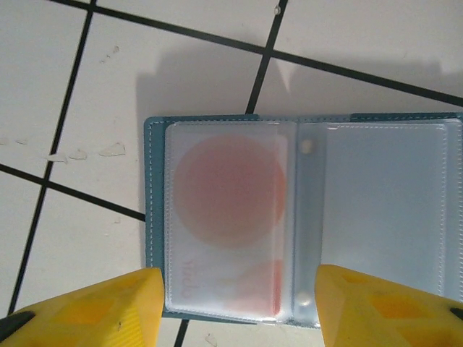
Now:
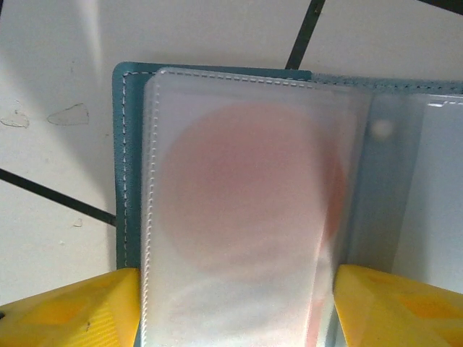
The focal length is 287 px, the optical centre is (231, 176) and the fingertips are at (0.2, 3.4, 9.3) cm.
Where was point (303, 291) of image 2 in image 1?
[267, 253]
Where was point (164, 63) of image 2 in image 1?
[173, 116]
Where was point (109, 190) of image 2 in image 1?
[138, 196]
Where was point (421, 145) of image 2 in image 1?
[327, 153]
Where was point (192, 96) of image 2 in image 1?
[189, 134]
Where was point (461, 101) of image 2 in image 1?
[347, 125]
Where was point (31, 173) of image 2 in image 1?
[87, 189]
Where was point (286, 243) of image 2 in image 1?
[252, 221]
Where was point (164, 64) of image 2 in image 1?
[173, 117]
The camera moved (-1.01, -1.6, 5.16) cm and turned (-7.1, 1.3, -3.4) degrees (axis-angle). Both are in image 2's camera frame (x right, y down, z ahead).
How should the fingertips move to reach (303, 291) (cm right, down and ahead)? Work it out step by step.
Match in image 1: (267, 253)
Lens distortion: small
Without the rotation = (267, 253) rotated by (7.1, -1.3, 3.4) degrees = (256, 218)
Parallax in y = 218 - 291 = -73 px
Pixels from centre = 218 - 176 = 42 px
Depth = (focal length · move down - pixels from centre · move ahead) / parallax = (287 · (-1.6) - 42 · 5.16) / (-73) = (-459.2 - 216.72) / (-73) = -675.92 / (-73) = 9.3 cm
Right of the camera = (x - centre x) · depth / focal length = (303 - 231) · 9.3 / 287 = 2.3 cm
Down from the camera = (y - centre y) · depth / focal length = (291 - 176) · 9.3 / 287 = 3.7 cm
Offset = (right, down, depth) - fingertips = (2.3, 3.7, 9.3) - (0.2, 3.4, 9.3) = (2.1, 0.3, 0.0) cm
If I closed now, would that point be between the fingertips? maybe
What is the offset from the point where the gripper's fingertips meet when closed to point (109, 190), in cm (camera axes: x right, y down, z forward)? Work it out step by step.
Match in image 1: (138, 196)
Lens distortion: small
Without the rotation = (138, 196) rotated by (7.1, -1.3, 3.4) degrees = (131, 155)
Parallax in y = 155 - 190 = -35 px
Pixels from centre = 155 - 176 = -21 px
Depth = (focal length · move down - pixels from centre · move ahead) / parallax = (287 · (-1.6) - (-21) · 5.16) / (-35) = (-459.2 - (-108.36)) / (-35) = -350.84 / (-35) = 10.0 cm
Right of the camera = (x - centre x) · depth / focal length = (109 - 231) · 10.0 / 287 = -4.3 cm
Down from the camera = (y - centre y) · depth / focal length = (190 - 176) · 10.0 / 287 = 0.5 cm
Offset = (right, down, depth) - fingertips = (-4.3, 0.5, 10.0) - (0.2, 3.4, 9.3) = (-4.5, -2.9, 0.7) cm
If I closed now, would that point be between the fingertips? no
